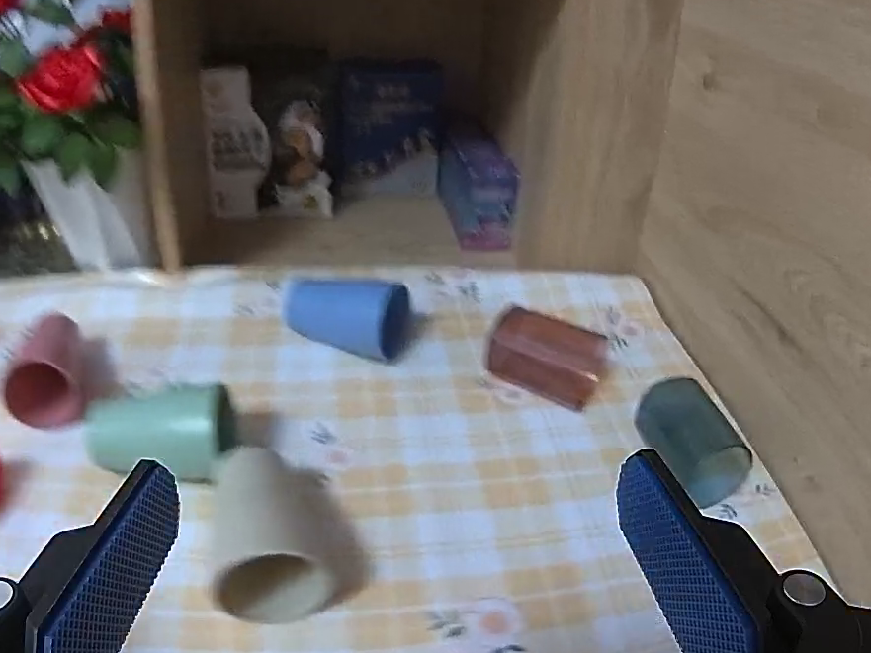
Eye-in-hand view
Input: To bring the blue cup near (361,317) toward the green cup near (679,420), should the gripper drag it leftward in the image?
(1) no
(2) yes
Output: (1)
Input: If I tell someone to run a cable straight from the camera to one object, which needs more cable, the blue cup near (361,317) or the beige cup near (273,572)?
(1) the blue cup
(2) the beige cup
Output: (1)
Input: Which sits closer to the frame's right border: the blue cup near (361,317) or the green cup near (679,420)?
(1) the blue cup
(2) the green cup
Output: (2)
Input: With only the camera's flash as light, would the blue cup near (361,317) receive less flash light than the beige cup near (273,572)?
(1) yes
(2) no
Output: (1)
